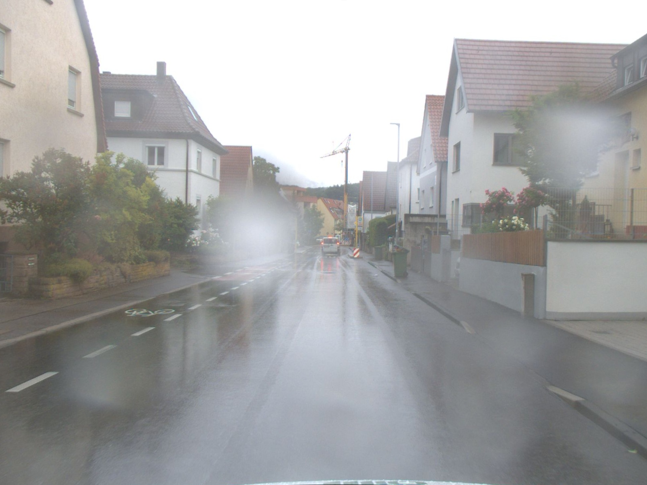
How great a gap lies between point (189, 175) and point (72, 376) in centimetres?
2330

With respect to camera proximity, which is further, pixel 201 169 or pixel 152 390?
pixel 201 169

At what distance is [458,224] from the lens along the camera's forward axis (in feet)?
106

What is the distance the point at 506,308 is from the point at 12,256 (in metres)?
11.0

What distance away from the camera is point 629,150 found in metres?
19.2

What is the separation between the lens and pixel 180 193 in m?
38.6

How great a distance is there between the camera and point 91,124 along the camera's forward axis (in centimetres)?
2330

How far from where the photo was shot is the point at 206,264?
118 ft

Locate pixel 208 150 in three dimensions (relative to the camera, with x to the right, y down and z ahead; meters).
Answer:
(-7.51, -5.72, 42.83)

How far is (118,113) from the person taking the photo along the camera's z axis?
3948 cm

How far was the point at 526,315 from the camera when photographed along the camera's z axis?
1240 cm

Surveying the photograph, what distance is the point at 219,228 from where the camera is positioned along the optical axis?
138 ft

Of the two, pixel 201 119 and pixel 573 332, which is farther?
pixel 201 119

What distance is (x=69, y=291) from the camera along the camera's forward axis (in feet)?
52.1

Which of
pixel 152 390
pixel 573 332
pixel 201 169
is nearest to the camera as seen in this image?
pixel 152 390

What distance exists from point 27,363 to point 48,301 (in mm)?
1592

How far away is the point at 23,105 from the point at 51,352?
6.72 m

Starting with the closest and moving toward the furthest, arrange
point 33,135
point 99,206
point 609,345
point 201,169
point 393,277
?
1. point 609,345
2. point 99,206
3. point 33,135
4. point 393,277
5. point 201,169

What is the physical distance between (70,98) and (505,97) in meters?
17.6

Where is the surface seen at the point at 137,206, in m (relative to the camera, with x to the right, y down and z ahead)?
(-5.43, -0.99, 19.21)

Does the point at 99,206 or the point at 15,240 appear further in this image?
the point at 15,240

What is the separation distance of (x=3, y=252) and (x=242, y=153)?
44732mm

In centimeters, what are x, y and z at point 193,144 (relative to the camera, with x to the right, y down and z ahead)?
(-766, -550, 3852)
